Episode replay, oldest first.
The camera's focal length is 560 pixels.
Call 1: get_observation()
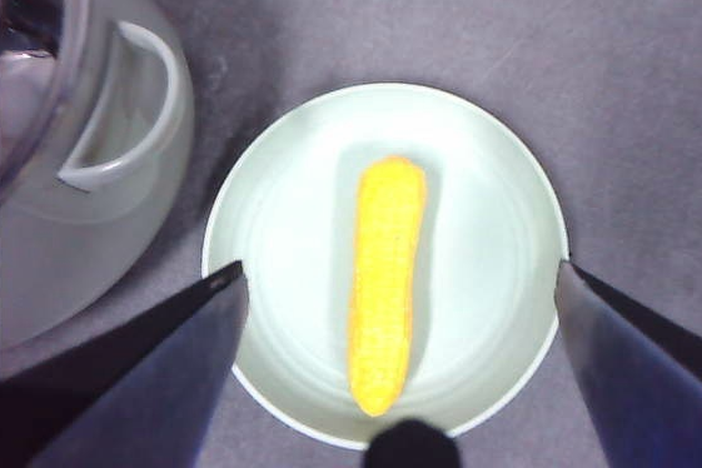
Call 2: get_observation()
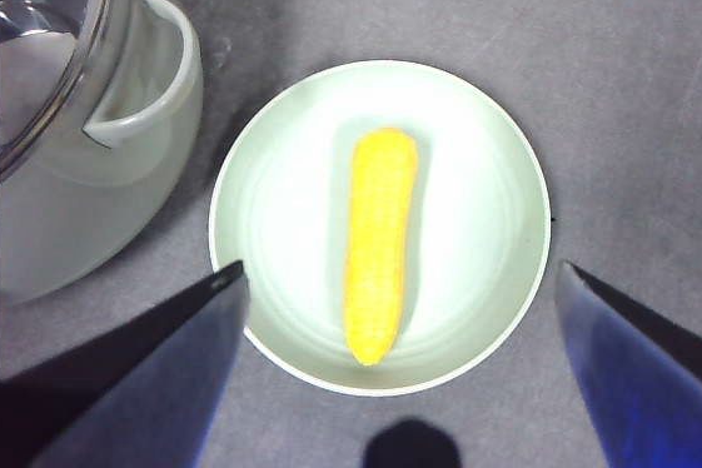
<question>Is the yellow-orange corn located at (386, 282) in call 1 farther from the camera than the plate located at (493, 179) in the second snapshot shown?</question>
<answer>No.</answer>
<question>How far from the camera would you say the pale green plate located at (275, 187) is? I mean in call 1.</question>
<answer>336mm.</answer>
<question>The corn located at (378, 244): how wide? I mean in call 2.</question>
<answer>32mm.</answer>
